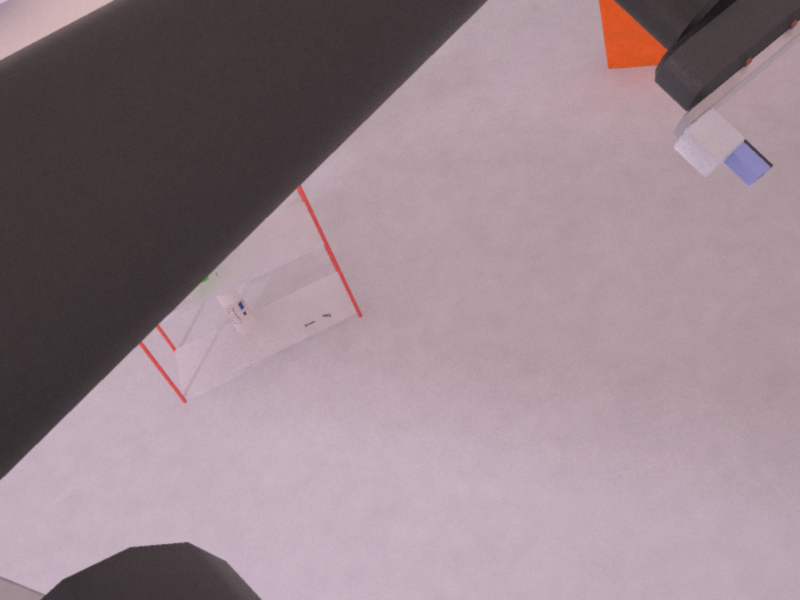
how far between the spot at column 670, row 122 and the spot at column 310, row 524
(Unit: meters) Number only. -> 1.6
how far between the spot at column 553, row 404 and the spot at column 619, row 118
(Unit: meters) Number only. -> 1.2
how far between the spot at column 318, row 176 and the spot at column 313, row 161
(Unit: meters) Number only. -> 2.6
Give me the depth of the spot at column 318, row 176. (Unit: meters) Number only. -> 2.8
